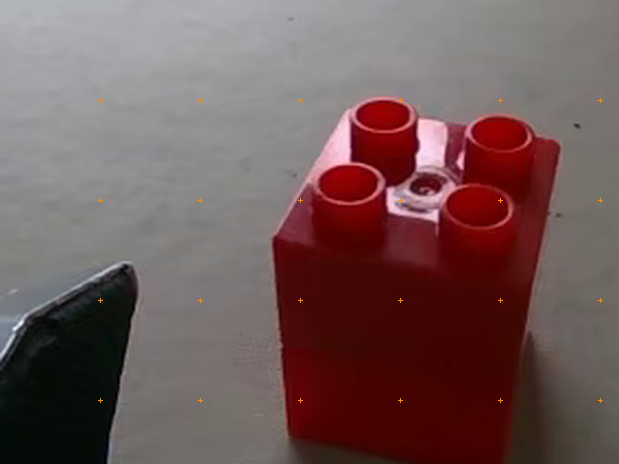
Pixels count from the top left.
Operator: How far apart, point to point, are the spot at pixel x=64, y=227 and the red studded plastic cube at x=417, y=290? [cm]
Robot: 8.7cm
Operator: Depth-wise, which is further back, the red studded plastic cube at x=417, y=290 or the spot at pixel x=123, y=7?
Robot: the spot at pixel x=123, y=7
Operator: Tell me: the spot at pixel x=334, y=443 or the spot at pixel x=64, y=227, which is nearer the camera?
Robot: the spot at pixel x=334, y=443
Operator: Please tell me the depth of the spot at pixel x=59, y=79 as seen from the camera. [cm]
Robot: 21.4cm
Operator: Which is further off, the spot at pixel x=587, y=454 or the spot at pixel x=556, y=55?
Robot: the spot at pixel x=556, y=55
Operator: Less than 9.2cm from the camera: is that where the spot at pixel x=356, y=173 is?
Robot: no
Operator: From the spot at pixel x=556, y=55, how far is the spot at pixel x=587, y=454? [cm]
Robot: 11.9cm
